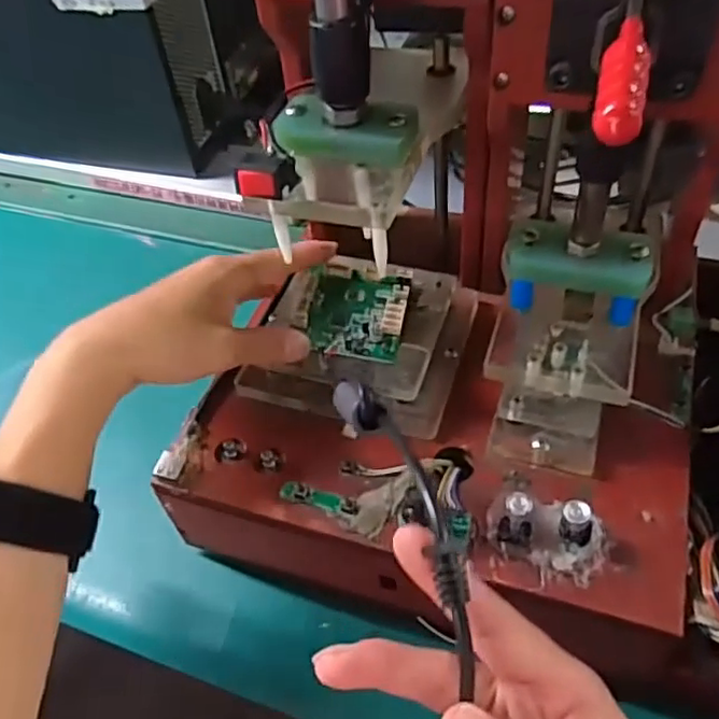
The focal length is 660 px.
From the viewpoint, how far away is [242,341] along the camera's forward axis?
315mm

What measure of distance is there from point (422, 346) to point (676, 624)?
0.546 feet

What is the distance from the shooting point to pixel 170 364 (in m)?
0.29

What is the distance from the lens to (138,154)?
0.69 meters

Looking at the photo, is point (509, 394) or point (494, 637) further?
point (509, 394)

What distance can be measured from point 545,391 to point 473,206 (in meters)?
0.11

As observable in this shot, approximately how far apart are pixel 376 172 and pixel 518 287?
0.314ft

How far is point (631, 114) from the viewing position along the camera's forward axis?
183mm

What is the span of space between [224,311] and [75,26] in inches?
17.38

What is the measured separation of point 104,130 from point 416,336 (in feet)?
1.57

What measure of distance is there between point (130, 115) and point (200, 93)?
0.393ft

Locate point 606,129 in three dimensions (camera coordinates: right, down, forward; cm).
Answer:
(6.9, -6.4, 18.4)

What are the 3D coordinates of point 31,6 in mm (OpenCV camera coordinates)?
(-289, -310, 584)

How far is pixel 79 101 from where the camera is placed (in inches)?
25.28

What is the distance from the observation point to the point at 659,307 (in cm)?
35.2

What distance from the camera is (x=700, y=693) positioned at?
319mm

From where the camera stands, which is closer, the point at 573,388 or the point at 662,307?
the point at 573,388

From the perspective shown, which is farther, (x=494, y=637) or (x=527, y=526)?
(x=527, y=526)

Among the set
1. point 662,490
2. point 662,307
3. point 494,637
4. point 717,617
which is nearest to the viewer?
point 494,637

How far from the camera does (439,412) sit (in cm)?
34.3

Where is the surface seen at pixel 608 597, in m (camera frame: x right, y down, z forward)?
(0.103, 0.099, 0.275)

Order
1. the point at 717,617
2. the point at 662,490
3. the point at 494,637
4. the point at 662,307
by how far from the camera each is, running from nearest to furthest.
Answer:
the point at 494,637
the point at 717,617
the point at 662,490
the point at 662,307

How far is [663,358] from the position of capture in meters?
0.35
